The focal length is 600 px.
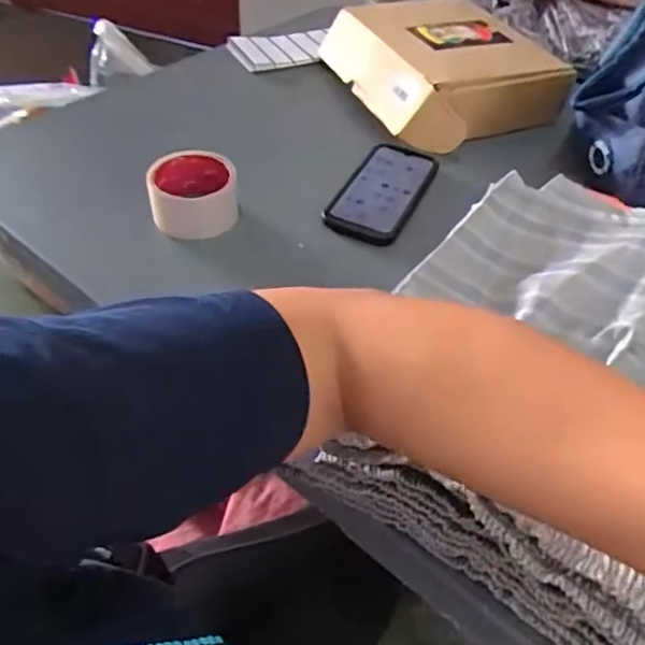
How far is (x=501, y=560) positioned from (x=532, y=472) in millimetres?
173

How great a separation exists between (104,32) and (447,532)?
60.10 inches

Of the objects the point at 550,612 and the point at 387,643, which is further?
the point at 387,643

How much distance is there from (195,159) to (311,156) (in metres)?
0.171

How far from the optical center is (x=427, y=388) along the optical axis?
235 millimetres

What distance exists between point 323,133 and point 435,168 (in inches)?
6.52

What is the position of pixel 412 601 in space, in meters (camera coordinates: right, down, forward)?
(0.161, 0.501, 1.085)

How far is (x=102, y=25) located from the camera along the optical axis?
151.7cm

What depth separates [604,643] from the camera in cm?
35.1

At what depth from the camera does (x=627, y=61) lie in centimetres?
69.2

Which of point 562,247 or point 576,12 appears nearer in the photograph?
point 562,247

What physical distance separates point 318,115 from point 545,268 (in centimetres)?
41.3

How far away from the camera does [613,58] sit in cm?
69.9

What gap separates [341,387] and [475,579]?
0.699 ft

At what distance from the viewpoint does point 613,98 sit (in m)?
0.659

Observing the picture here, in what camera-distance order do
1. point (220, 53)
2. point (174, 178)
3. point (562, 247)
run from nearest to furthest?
point (562, 247) < point (174, 178) < point (220, 53)

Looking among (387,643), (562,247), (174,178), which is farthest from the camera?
(387,643)

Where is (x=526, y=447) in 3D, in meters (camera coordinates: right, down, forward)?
(0.076, 0.047, 0.226)

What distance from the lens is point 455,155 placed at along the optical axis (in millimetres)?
718

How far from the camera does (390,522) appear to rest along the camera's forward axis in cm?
41.1

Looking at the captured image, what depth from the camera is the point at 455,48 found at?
0.772m

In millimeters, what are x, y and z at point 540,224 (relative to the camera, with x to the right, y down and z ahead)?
(206, -93, 573)

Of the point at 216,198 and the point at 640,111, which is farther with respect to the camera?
the point at 640,111
